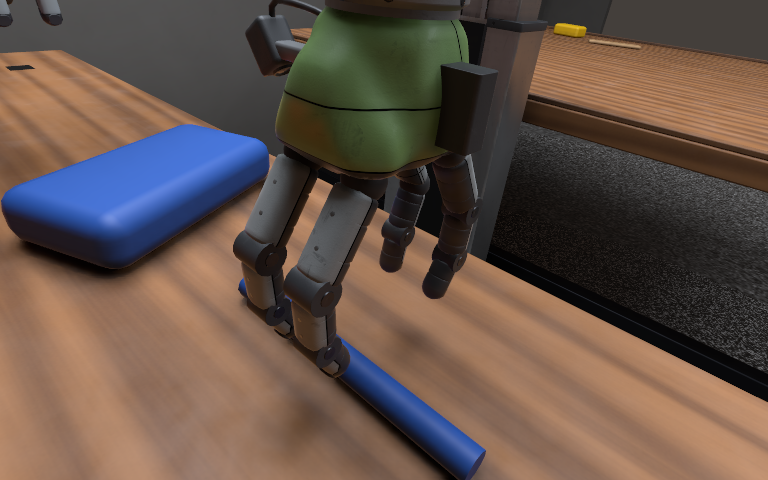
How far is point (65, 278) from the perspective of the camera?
33.1 cm

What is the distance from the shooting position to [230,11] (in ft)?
6.78

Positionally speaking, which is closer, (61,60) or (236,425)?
(236,425)

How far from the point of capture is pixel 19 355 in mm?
268

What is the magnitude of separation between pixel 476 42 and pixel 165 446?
83.5cm

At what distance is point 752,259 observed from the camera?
85.01 inches

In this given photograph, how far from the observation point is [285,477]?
22.0 cm

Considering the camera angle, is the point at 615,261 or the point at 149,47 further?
the point at 615,261

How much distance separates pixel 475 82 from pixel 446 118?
1.8 centimetres

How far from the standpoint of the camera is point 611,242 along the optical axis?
2181mm

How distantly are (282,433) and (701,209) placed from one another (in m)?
3.09

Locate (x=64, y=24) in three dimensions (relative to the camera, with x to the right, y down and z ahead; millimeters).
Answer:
(-1188, -801, 1626)

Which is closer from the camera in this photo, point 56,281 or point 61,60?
point 56,281

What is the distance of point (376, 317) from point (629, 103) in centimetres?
96.5

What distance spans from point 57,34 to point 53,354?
6.168 ft

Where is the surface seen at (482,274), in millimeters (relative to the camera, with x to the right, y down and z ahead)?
(86, 30, 383)

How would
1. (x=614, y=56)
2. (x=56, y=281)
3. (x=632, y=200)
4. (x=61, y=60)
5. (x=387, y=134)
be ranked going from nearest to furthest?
(x=387, y=134)
(x=56, y=281)
(x=61, y=60)
(x=614, y=56)
(x=632, y=200)

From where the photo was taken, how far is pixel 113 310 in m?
0.31

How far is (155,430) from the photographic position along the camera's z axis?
9.24 inches

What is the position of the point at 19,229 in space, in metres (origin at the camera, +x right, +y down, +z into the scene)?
(-0.286, -0.008, 0.343)

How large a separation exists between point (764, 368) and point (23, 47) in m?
2.85

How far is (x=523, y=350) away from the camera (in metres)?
0.31

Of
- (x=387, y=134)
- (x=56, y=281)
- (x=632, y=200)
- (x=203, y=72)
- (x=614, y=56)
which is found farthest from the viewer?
(x=632, y=200)
